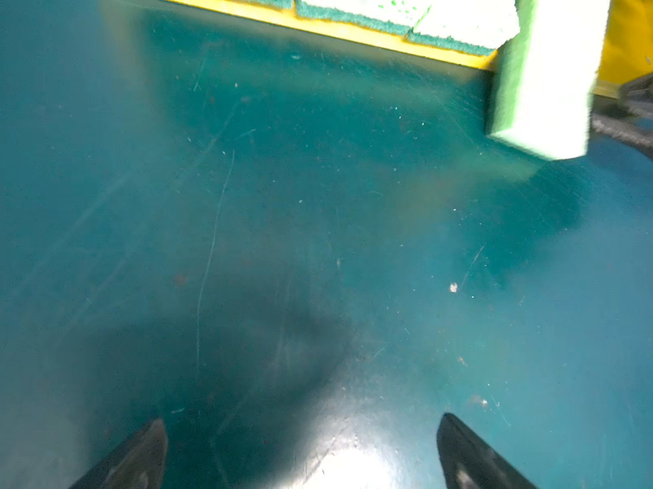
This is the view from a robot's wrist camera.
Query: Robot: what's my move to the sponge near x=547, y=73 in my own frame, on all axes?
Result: 15.7 cm to the right; 11.0 cm up; 14.1 cm forward.
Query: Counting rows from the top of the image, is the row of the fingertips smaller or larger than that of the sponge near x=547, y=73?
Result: Larger.
